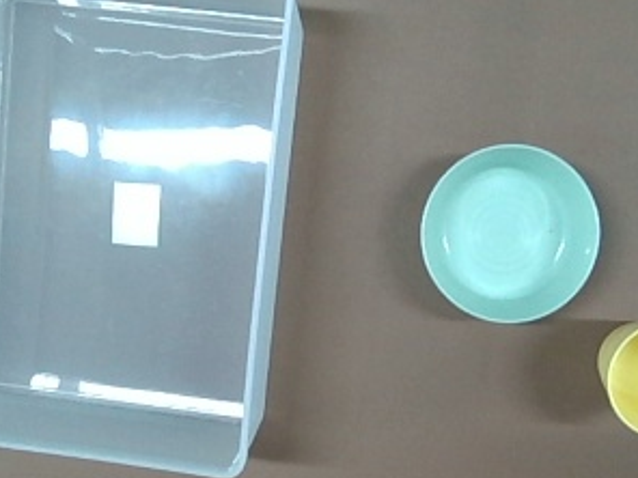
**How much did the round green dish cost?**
Can't tell from the photo.

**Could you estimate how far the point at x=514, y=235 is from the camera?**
600 mm

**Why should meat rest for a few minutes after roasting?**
Resting helps the meat hold on to its juices when it is cut.

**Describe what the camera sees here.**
A clear plastic bin sits on the left of a plain brown surface, with bright light reflecting off it. A round mint-green dish is on the right, and part of a yellow cup-like container shows at the right edge.

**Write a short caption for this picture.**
Tabletop with bin and colorful dishware

